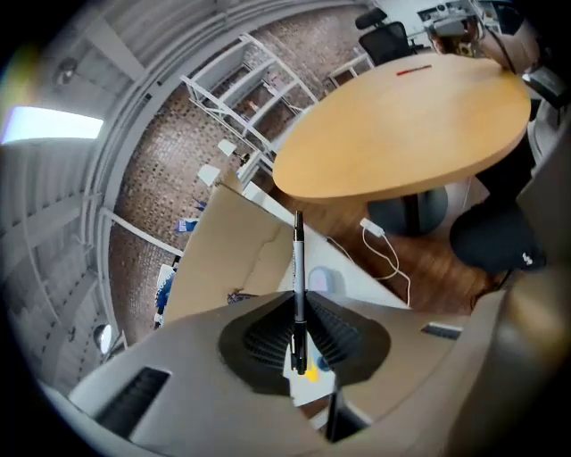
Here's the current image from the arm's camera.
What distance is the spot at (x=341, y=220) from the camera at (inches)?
44.6 in
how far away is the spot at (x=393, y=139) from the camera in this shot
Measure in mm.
190 mm
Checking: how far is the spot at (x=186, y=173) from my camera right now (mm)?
1570 mm
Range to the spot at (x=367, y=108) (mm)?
295 mm
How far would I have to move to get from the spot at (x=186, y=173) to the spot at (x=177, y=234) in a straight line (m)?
0.993 m
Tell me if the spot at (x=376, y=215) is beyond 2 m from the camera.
no
